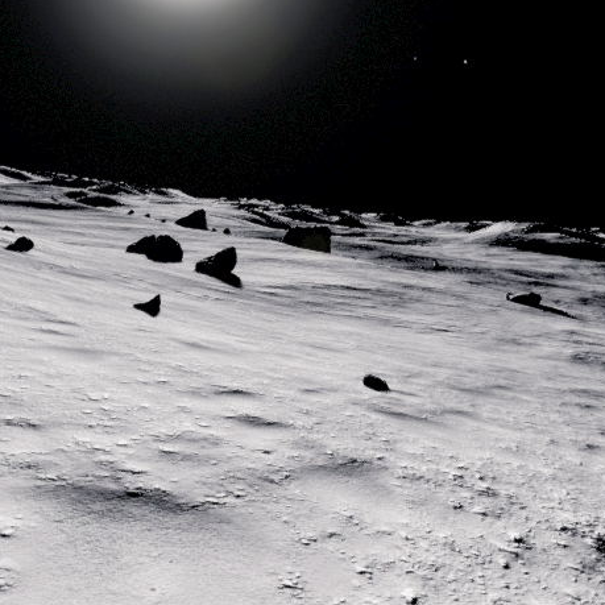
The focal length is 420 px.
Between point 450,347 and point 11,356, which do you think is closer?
point 11,356

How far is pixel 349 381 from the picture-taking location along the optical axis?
25.9 ft

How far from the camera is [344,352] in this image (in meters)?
11.7

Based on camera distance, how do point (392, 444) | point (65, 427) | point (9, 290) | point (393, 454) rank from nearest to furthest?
point (65, 427) → point (393, 454) → point (392, 444) → point (9, 290)

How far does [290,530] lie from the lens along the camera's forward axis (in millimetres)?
2479

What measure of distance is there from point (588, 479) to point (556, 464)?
1.30 ft

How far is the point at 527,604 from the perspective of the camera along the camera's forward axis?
7.00 feet

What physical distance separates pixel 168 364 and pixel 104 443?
120 inches

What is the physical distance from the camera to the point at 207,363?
688 centimetres

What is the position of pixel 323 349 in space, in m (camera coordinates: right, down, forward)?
(0.63, 1.35, 11.50)

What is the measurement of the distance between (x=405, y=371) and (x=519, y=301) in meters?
33.5

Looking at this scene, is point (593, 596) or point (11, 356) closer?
point (593, 596)

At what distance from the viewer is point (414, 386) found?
8.82m

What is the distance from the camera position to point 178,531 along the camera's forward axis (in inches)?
89.0

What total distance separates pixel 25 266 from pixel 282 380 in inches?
470

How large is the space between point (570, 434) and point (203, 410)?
6.57 m

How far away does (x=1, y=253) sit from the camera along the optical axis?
16.6 meters

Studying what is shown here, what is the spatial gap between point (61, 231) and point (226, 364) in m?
78.2

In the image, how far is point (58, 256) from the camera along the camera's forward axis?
66.9 feet

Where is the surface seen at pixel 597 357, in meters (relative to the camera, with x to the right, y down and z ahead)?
(13.95, 2.65, 18.33)

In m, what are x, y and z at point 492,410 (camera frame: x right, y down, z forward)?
(3.78, 2.17, 7.85)

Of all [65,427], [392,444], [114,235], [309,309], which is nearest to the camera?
[65,427]

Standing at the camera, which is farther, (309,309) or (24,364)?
(309,309)
